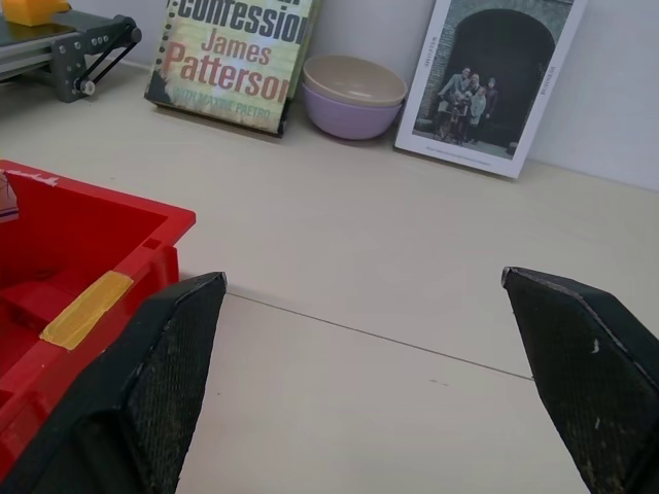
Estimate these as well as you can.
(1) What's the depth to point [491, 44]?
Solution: 48.8 cm, roughly.
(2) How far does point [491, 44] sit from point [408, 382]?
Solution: I get 43.2 cm.
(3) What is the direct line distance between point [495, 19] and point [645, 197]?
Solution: About 33.5 cm.
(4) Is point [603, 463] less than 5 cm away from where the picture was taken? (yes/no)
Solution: No
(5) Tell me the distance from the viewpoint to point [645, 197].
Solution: I'd say 57.0 cm.
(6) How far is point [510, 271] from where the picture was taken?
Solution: 10.1 cm or so.
